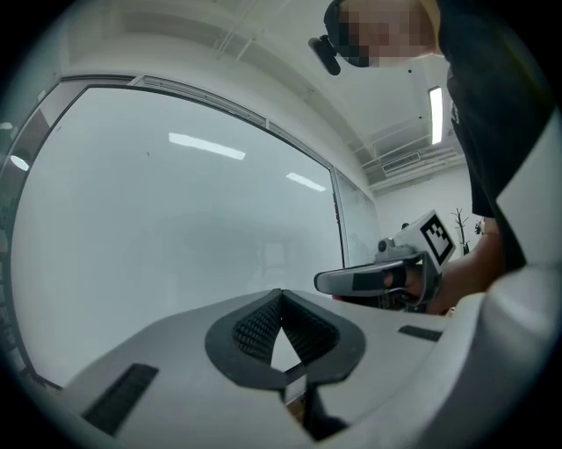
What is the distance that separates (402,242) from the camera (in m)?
0.151

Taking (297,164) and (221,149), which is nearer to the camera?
(221,149)

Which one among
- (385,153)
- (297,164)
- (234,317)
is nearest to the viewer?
(234,317)

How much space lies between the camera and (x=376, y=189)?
3008mm

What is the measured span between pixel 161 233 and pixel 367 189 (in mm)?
3524

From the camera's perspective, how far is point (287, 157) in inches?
20.51

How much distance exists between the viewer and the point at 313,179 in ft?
1.995

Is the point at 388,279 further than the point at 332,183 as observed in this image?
No

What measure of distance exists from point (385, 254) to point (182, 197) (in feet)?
1.364

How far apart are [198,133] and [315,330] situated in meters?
0.480

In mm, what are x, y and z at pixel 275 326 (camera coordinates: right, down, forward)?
(-5, 81, 89)

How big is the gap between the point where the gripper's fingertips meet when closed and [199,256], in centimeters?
25.2

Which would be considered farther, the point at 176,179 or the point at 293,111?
the point at 293,111

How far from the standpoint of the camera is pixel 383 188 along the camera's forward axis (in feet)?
9.867

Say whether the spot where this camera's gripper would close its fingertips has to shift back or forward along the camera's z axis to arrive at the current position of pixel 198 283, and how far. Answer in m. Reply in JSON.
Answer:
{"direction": "forward", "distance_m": 0.145}

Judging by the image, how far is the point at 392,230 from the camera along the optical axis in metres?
2.704

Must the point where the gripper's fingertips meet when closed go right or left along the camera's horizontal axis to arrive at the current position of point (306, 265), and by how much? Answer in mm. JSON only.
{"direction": "right", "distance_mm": 84}

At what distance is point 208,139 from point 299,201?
380 mm

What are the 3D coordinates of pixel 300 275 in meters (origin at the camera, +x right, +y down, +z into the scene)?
(0.070, 0.183, 0.448)

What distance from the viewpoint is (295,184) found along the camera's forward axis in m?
0.519

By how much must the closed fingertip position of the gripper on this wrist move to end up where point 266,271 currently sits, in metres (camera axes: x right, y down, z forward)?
(-0.050, 0.085, 0.262)

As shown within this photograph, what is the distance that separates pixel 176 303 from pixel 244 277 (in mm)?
175

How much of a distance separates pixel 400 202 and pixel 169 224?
158.87 inches

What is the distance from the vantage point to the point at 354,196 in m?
1.998

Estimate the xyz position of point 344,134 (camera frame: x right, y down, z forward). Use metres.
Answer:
(1.299, -1.839, 2.255)

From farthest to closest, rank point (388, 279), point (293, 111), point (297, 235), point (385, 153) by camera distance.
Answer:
point (385, 153) → point (293, 111) → point (297, 235) → point (388, 279)

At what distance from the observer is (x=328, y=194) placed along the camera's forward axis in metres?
0.668
